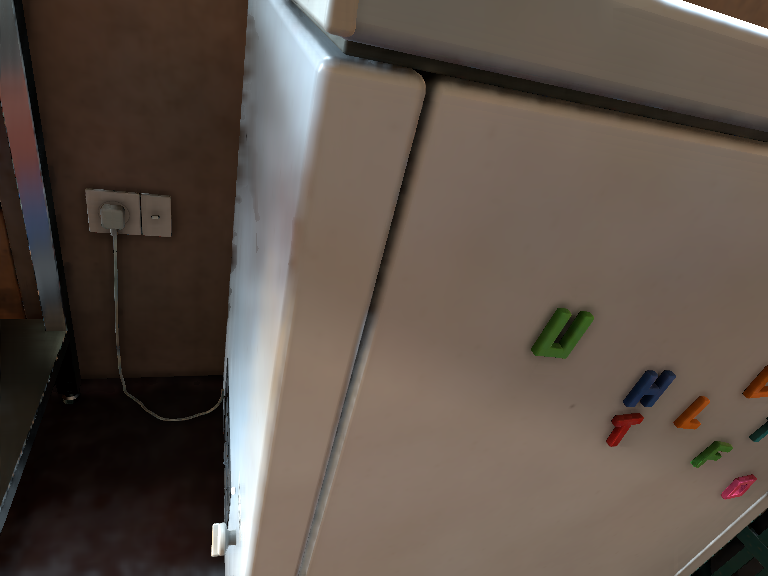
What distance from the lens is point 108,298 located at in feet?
3.137

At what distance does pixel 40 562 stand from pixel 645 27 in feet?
3.326

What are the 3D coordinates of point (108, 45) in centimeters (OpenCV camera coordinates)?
(-41.1, -36.1, 71.6)

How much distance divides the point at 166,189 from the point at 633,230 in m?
0.789

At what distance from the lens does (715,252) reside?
1.174 feet

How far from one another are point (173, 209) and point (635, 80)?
2.697 feet

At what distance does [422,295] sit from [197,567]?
0.754m

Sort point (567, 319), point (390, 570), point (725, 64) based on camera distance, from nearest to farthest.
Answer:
point (725, 64)
point (567, 319)
point (390, 570)

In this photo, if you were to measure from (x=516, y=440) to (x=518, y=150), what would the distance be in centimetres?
28.3

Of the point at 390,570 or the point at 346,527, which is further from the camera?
the point at 390,570

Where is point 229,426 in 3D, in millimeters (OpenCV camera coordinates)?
(-248, 222, 771)

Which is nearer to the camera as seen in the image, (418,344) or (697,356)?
(418,344)

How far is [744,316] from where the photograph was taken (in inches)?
16.54

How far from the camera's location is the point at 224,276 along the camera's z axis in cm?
99.8

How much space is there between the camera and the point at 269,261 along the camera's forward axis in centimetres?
35.2

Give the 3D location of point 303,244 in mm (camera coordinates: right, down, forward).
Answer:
(-44, -24, 260)

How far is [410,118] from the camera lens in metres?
0.235

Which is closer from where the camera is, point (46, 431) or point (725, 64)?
point (725, 64)

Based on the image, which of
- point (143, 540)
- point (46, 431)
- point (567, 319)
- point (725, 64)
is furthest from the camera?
point (46, 431)

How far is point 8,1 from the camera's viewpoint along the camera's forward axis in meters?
0.604

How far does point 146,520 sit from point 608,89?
0.946 metres

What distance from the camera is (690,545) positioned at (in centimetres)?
77.8

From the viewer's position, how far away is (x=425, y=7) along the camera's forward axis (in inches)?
8.02
